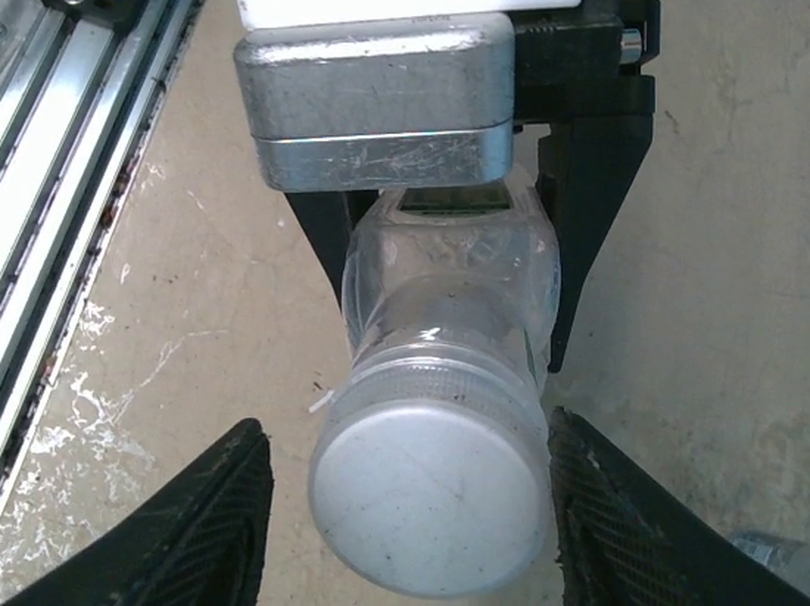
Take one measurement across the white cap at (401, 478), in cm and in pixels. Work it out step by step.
Actual span ≈ 3.6 cm
Endpoints: (311, 478), (548, 478)
Apparent span = 548 - 311 = 237 px
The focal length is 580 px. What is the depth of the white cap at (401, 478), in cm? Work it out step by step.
Distance = focal length · actual span / apparent span = 580 · 3.6 / 237 = 8.8 cm
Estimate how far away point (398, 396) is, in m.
0.09
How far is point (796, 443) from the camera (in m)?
0.43
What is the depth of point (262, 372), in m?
0.34
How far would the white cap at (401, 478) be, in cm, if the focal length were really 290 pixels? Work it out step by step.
Distance = focal length · actual span / apparent span = 290 · 3.6 / 237 = 4.4 cm
